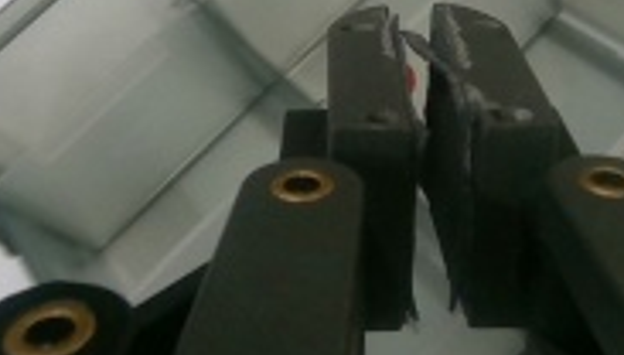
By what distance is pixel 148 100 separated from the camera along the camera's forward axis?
7.11 inches

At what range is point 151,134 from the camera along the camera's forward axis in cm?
18.8

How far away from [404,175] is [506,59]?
22 millimetres

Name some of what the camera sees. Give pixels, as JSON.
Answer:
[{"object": "red pushpin", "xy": [410, 80]}]

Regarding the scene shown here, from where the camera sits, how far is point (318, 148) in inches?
3.67

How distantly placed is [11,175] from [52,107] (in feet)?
0.166

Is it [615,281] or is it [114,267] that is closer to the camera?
[615,281]

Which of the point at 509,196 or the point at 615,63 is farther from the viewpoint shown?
the point at 615,63

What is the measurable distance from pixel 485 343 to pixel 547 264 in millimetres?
60

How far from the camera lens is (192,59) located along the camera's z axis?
181 mm

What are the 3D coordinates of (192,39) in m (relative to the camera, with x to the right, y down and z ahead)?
(-0.028, -0.033, 0.177)

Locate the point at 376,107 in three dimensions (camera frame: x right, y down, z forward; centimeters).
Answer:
(0.8, -0.8, 8.5)

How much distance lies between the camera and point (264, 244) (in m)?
0.068

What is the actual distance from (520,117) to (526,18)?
10.2cm

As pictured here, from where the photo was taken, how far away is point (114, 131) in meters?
0.180

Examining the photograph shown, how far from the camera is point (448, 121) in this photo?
0.090 meters

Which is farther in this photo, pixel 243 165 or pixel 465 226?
pixel 243 165

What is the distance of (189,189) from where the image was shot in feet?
0.659
